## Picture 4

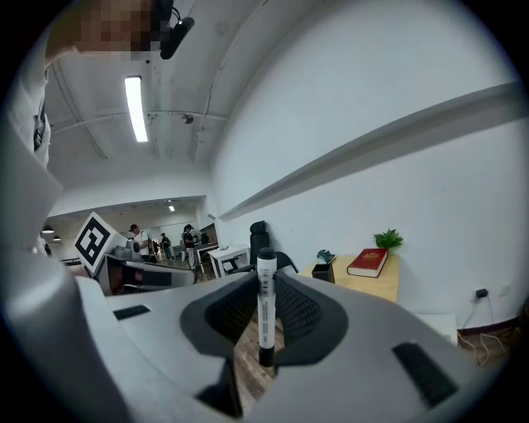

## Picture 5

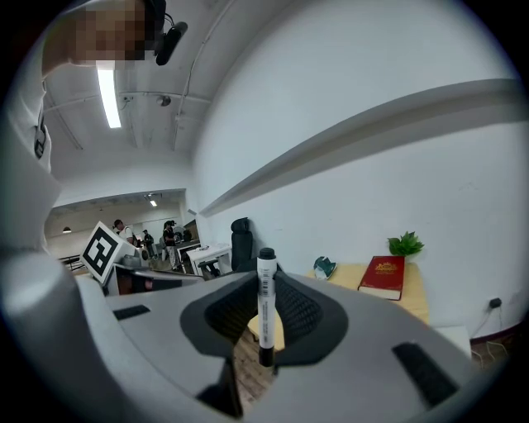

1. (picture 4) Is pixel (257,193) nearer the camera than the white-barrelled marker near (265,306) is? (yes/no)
No
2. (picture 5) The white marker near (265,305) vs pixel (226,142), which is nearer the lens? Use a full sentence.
Of pixel (226,142) and the white marker near (265,305), the one nearer the lens is the white marker near (265,305).
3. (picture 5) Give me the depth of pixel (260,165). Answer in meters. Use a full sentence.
Looking through the camera, pixel (260,165) is about 0.90 metres away.
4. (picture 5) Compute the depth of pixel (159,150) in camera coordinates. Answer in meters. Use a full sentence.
Pixel (159,150) lies at roughly 2.32 metres from the camera.
